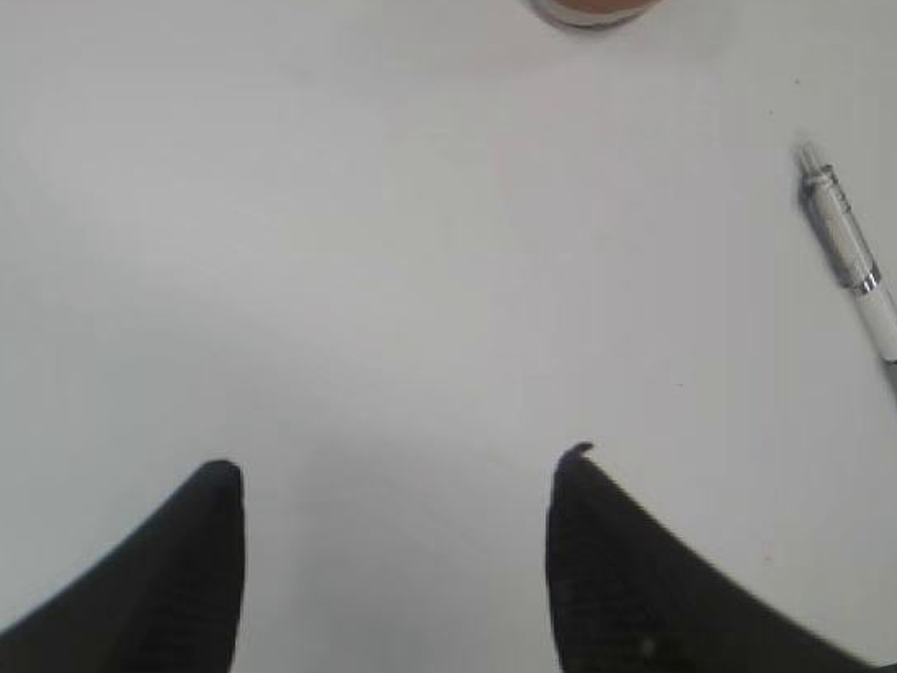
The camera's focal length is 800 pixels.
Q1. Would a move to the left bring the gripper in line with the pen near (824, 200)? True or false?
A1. False.

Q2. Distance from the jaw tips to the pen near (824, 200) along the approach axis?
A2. 8.4 inches.

